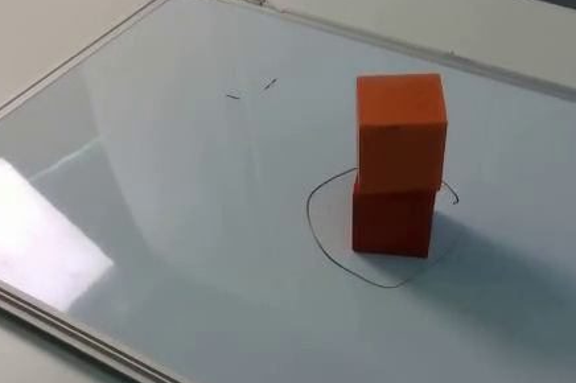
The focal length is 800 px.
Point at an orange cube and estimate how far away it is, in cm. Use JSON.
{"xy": [402, 114], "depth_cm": 45.5}
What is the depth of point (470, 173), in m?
0.58
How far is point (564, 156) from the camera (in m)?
0.58
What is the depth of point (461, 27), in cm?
72.2
